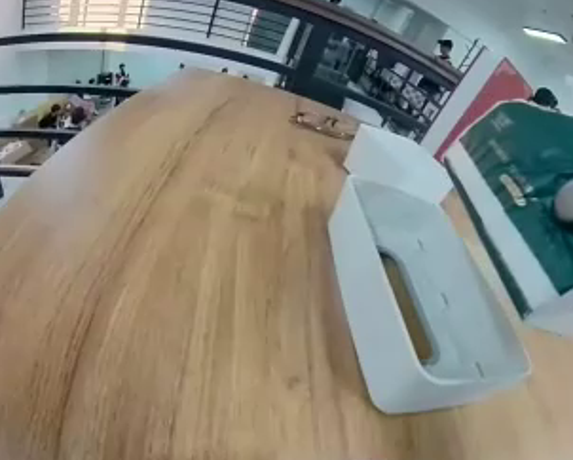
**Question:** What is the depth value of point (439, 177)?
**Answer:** 383 mm.

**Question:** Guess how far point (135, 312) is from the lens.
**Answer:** 181 mm.

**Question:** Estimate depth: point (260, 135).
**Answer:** 449 mm.

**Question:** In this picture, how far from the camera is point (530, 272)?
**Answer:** 120 mm.

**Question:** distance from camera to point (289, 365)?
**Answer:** 174 mm.

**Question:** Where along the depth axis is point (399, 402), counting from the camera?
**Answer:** 142 mm.

